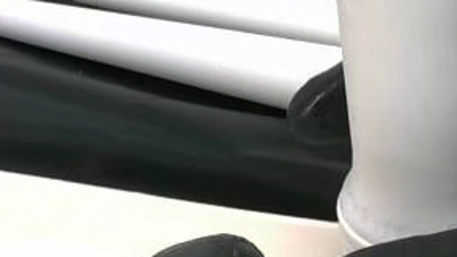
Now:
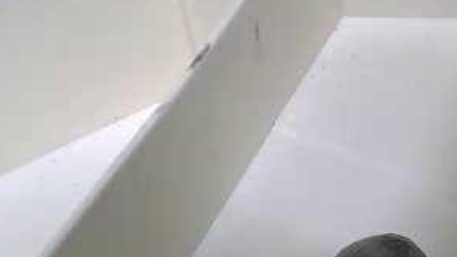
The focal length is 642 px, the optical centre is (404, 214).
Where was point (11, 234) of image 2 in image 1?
out of view
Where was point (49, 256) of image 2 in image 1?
out of view
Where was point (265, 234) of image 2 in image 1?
out of view
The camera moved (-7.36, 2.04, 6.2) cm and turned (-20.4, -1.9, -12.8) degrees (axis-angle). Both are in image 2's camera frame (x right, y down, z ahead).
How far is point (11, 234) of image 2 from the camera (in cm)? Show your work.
Match in image 1: out of view, so can't triangulate
Depth ≈ 15.5 cm
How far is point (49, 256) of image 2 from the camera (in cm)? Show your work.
Match in image 1: out of view, so can't triangulate
Depth ≈ 10.1 cm
